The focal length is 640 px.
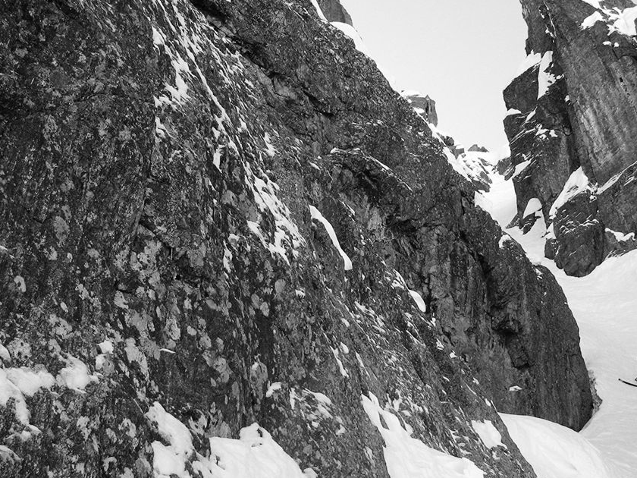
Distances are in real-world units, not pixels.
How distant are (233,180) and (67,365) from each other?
12.2 feet

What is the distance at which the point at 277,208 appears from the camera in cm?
909

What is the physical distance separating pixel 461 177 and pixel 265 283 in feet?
48.6

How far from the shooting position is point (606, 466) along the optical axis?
63.0 ft

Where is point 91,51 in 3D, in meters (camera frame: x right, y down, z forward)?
(-2.14, -1.77, 6.18)

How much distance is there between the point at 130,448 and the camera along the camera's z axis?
4836mm

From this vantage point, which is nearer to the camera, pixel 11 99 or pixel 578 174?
pixel 11 99

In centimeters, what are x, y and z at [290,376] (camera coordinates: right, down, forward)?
(-33, 158, 738)

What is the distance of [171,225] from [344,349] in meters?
3.38

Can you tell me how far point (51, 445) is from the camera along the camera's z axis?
14.3 feet

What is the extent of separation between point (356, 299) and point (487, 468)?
12.3 feet

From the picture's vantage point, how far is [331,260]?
11274mm

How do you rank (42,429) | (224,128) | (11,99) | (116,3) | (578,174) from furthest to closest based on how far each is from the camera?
(578,174) > (224,128) > (116,3) > (11,99) > (42,429)

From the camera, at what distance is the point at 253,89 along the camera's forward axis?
13149 mm

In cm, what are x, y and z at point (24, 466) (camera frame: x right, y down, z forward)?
(-188, 146, 414)

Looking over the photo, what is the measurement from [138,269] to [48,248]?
3.10 feet

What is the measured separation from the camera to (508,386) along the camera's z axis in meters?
23.0

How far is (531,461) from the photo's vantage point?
17.6 m

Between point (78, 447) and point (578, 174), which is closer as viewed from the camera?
point (78, 447)

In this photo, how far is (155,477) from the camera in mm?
4891

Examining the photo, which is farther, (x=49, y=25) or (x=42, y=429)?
(x=49, y=25)

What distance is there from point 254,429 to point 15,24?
4.31 metres

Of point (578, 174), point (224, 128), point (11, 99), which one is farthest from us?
point (578, 174)
